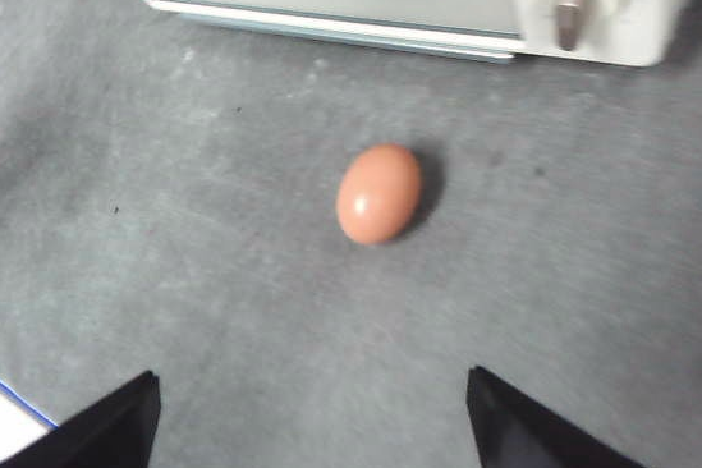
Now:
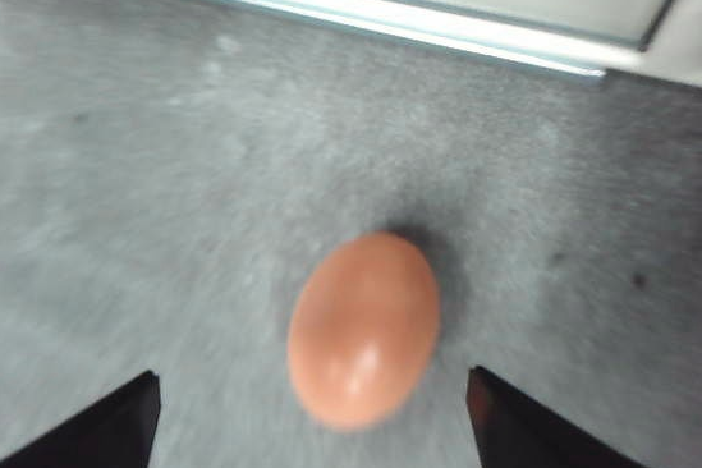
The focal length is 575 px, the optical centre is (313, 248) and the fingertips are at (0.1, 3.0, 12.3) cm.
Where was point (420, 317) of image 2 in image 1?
[406, 180]
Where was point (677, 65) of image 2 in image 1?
[545, 47]
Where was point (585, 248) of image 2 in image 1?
[510, 157]
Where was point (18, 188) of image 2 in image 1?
[202, 147]
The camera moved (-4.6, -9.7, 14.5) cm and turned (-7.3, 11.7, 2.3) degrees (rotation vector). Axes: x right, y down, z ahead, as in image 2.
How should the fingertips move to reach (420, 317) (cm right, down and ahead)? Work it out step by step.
In image 1: (406, 180)
Lens distortion: small
Corrected for the turn = (406, 180) rotated by (7.3, -11.7, -2.3) degrees = (284, 104)
Shift in y = 104 - 317 = -213 px
Pixels from centre = 104 - 248 = -144 px
Depth = (focal length * move down - pixels from centre * move ahead) / shift = (575 * (-9.7) - (-144) * 14.5) / (-213) = (-5577.5 - (-2088)) / (-213) = -3489.5 / (-213) = 16.4 cm
Right of the camera = (x - centre x) * depth / focal length = (420 - 313) * 16.4 / 575 = 3.1 cm
Down from the camera = (y - centre y) * depth / focal length = (317 - 248) * 16.4 / 575 = 2.0 cm
From the fingertips = (right, down, depth) - fingertips = (3.1, 2.0, 16.4) - (0.1, 3.0, 12.3) = (3.0, -1.0, 4.1) cm
If I closed now, would that point be between the fingertips? no
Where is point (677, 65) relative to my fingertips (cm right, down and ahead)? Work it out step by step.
In image 1: (545, 47)
Lens distortion: small
Corrected for the turn = (545, 47) rotated by (7.3, -11.7, -2.3) degrees = (416, -32)
Shift in x = 416 - 677 = -261 px
Pixels from centre = 416 - 313 = 103 px
Depth = (focal length * move right - pixels from centre * move ahead) / shift = (575 * (-4.6) - 103 * 14.5) / (-261) = (-2645 - 1493.5) / (-261) = -4138.5 / (-261) = 15.9 cm
Right of the camera = (x - centre x) * depth / focal length = (677 - 313) * 15.9 / 575 = 10.1 cm
Down from the camera = (y - centre y) * depth / focal length = (65 - 248) * 15.9 / 575 = -5.1 cm
From the fingertips = (right, down, depth) - fingertips = (10.1, -5.1, 15.9) - (0.1, 3.0, 12.3) = (10.0, -8.1, 3.6) cm
If I closed now, would that point be between the fingertips? no
